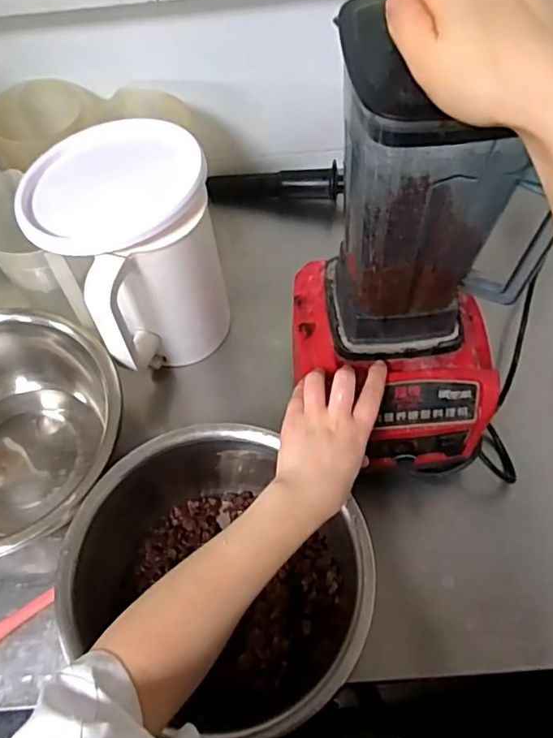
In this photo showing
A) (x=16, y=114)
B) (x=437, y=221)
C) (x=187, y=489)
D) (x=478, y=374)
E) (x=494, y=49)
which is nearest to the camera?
(x=494, y=49)

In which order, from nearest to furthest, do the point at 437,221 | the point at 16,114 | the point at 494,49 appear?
the point at 494,49
the point at 437,221
the point at 16,114

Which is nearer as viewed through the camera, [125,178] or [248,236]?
[125,178]

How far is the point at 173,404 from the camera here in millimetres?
797

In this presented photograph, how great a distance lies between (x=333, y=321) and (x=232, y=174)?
16.78 inches

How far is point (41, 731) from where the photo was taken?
1.039 ft

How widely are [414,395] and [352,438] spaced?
0.09 meters

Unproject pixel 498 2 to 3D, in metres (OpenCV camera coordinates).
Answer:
(0.113, -0.187, 0.293)

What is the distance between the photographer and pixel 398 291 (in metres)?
0.50

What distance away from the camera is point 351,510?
0.55 meters

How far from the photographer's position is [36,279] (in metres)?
0.67

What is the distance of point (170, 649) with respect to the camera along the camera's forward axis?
37.0cm

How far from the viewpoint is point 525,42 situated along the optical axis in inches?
11.04

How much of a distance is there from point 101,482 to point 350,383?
27.3 cm

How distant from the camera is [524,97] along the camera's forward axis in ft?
0.92

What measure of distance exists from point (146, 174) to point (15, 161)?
22.8 centimetres

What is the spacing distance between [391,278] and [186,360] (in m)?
0.36

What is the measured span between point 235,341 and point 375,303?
0.38m

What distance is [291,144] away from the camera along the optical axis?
960 millimetres

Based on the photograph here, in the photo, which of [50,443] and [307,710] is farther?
[50,443]

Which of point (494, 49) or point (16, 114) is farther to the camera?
point (16, 114)

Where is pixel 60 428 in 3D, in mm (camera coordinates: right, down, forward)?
(-284, 78, 731)

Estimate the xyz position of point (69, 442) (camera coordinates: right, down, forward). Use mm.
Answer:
(-274, 97, 736)
